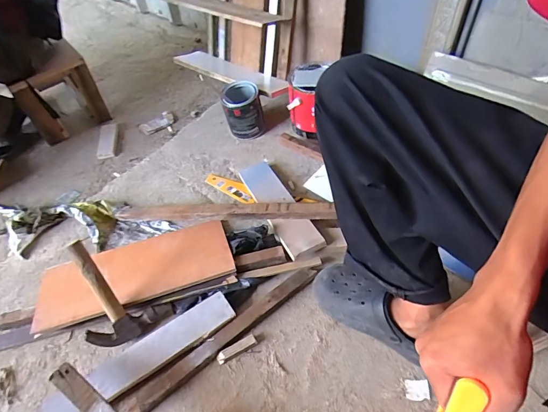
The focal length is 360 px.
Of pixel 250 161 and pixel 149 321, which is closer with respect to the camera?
pixel 149 321

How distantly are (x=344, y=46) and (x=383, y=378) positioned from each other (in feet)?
2.91

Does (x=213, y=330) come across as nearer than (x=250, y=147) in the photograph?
Yes

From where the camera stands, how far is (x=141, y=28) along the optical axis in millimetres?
1664

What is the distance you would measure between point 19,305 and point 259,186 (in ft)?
1.94

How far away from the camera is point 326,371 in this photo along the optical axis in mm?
655

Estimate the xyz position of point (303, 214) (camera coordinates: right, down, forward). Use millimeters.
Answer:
(67, 18, 813)

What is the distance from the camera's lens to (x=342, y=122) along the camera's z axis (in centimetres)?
45.7

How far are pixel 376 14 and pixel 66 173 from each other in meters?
1.04

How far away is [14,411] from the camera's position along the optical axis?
65.7cm

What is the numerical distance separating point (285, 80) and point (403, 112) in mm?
719

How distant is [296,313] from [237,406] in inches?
7.76

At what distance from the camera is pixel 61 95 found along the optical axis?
1.31m

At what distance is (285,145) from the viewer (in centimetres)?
102.3

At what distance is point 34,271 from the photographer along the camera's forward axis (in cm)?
83.3

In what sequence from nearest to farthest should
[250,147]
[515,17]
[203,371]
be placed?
1. [203,371]
2. [515,17]
3. [250,147]

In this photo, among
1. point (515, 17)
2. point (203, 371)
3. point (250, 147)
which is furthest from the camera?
point (250, 147)

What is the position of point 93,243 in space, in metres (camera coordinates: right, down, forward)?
(-0.423, 0.087, 0.857)

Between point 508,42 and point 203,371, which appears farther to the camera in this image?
point 508,42

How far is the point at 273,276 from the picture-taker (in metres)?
0.77

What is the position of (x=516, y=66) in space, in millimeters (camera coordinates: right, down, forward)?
(552, -317, 829)

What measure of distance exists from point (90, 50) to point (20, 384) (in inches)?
56.72

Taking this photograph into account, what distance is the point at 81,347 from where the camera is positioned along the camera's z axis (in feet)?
2.35
